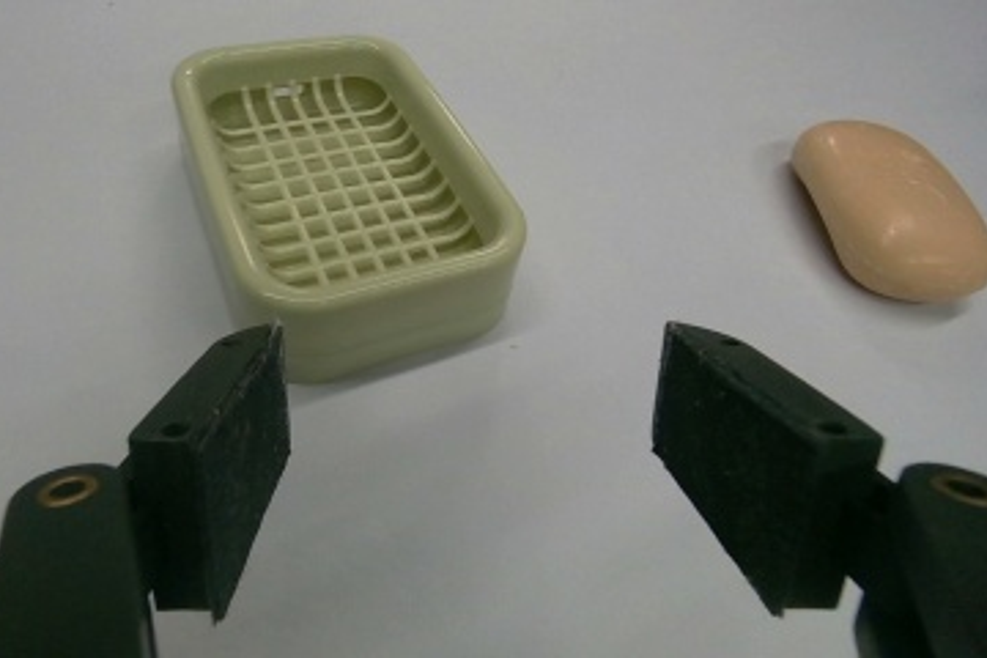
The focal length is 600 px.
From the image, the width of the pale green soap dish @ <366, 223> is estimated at 9 centimetres.
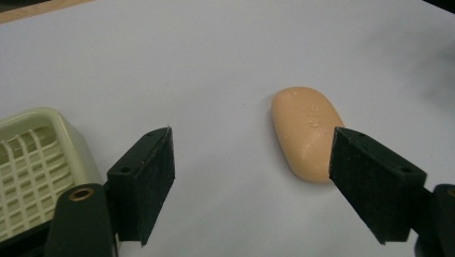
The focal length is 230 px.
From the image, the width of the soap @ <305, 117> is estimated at 5 centimetres.
